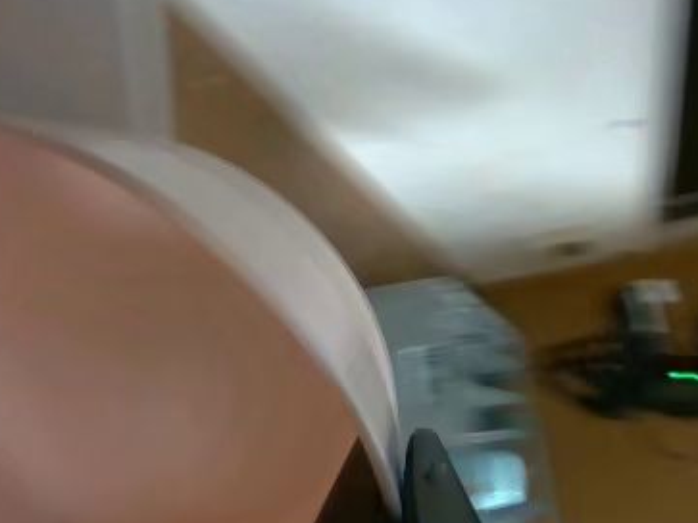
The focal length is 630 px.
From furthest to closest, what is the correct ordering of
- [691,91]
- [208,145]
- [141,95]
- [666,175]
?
[666,175] > [691,91] > [208,145] > [141,95]

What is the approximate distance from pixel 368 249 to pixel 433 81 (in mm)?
208

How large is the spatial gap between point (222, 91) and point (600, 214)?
0.736 meters

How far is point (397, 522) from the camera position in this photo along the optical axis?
2.83 inches

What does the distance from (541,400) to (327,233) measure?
77.5 cm

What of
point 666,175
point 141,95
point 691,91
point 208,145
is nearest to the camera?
point 141,95

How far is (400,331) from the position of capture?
25.45 inches

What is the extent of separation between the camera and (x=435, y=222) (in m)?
0.979

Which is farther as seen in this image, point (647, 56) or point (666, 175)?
point (666, 175)

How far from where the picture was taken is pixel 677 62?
0.664m

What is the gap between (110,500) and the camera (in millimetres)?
144

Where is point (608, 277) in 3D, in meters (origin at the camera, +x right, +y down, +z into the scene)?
(0.540, 0.034, 1.256)

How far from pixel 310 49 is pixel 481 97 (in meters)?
0.202

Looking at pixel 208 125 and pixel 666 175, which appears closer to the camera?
pixel 208 125

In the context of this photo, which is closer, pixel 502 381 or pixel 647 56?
pixel 647 56

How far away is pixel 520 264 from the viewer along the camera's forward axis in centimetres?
124.3

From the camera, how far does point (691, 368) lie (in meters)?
0.548

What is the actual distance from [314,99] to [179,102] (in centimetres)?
20.9

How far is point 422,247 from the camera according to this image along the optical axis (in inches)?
36.95

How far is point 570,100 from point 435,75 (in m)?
0.174

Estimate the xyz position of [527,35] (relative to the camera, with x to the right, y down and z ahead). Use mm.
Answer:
(168, -212, 565)

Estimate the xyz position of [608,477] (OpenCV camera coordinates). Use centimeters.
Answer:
(48.5, 40.4, 113.7)

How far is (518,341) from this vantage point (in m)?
1.067
